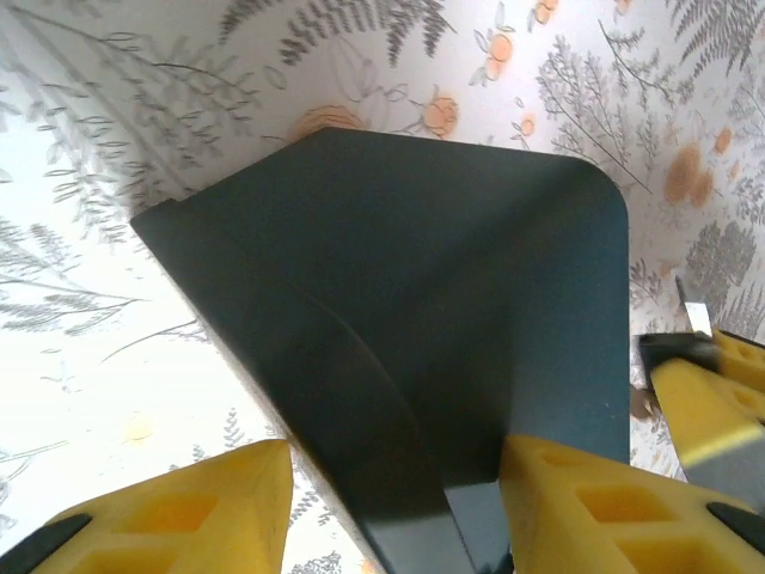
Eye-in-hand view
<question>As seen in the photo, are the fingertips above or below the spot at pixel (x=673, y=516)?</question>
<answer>above</answer>
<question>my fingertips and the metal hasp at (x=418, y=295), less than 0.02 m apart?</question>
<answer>nope</answer>
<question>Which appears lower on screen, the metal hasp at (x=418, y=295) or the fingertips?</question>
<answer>the fingertips</answer>
